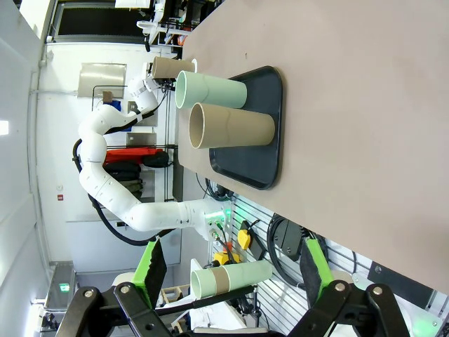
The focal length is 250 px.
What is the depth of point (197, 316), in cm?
120.3
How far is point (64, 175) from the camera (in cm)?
381.3
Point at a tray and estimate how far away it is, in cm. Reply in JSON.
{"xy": [245, 163], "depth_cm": 61.0}
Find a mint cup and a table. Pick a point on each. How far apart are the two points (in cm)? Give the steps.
Mint cup: pixel (211, 92), depth ≈ 54.1 cm
Table: pixel (365, 105), depth ≈ 31.2 cm
Offset in the image plane ≈ 24.3 cm
Depth offset = 54.1 - 31.2 = 22.9 cm
Total distance = sqrt(offset in the image plane^2 + depth offset^2) = sqrt(24.3^2 + 22.9^2) = 33.4 cm
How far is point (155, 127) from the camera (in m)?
4.21
